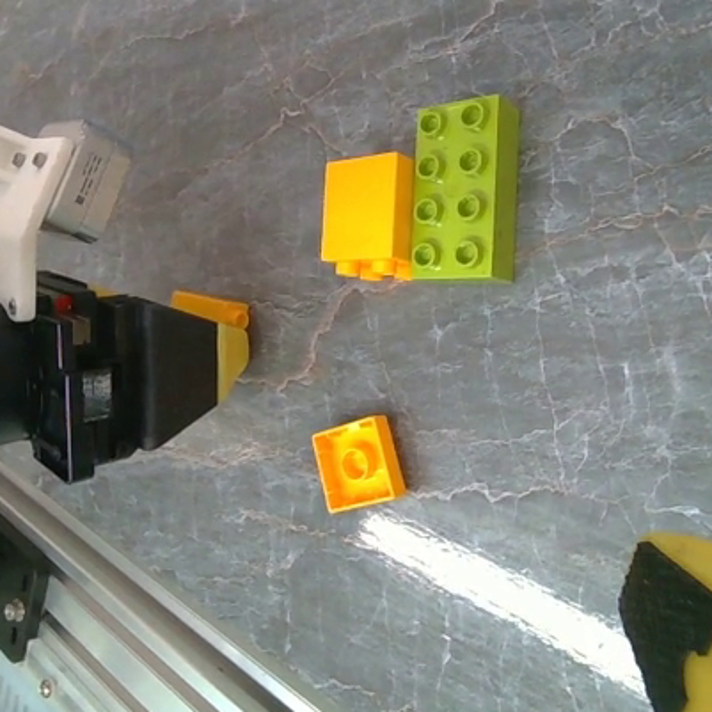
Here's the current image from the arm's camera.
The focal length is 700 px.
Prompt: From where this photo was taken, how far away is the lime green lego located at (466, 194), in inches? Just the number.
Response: 9.4

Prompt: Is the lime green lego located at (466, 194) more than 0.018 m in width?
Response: yep

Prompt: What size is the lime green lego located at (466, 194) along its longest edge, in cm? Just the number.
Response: 6.2

